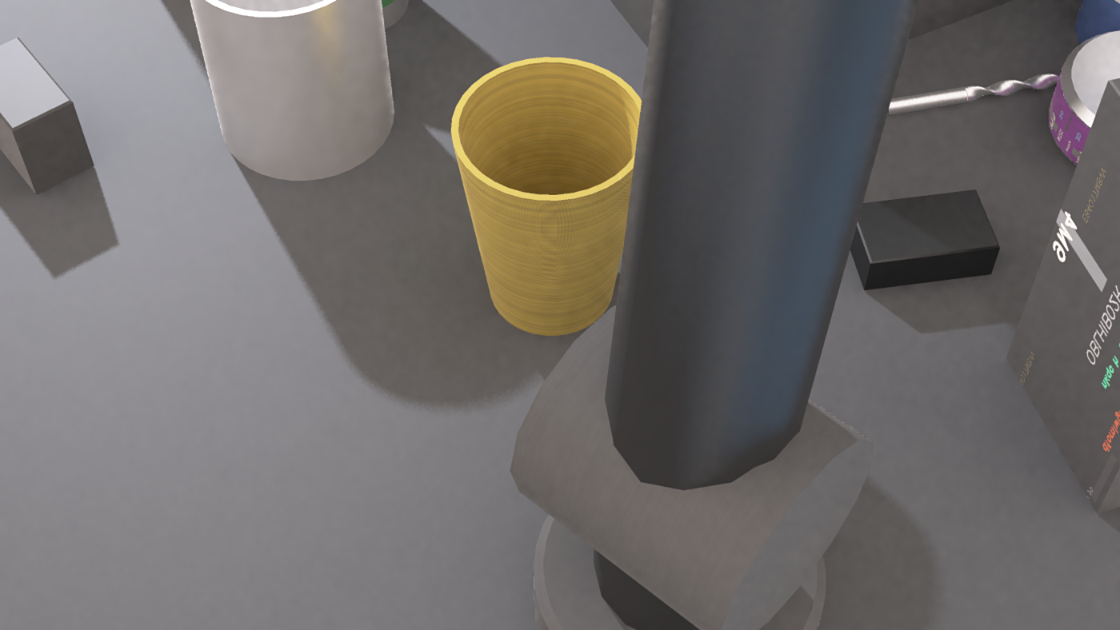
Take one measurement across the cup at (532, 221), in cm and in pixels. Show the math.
Real size ≈ 12.4 cm
Edge pixels: (519, 328), (553, 57)
Size in pixels = √((553 - 519)² + (328 - 57)²) = 273 px
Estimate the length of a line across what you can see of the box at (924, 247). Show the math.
Real size ≈ 4.1 cm
Edge pixels: (918, 196), (929, 281)
Size in pixels = √((929 - 918)² + (281 - 196)²) = 86 px
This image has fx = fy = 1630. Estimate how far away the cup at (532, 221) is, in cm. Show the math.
Distance = focal length · real size / size in pixels = 1630 · 12.4 / 273 = 74.0 cm
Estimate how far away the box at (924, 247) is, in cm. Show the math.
Distance = focal length · real size / size in pixels = 1630 · 4.1 / 86 = 77.7 cm
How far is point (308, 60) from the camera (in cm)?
74.3
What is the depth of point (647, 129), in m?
0.447
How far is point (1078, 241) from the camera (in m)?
0.649
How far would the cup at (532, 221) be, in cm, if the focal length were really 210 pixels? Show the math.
Distance = focal length · real size / size in pixels = 210 · 12.4 / 273 = 9.5 cm
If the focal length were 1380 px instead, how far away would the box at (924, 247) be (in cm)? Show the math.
Distance = focal length · real size / size in pixels = 1380 · 4.1 / 86 = 65.8 cm
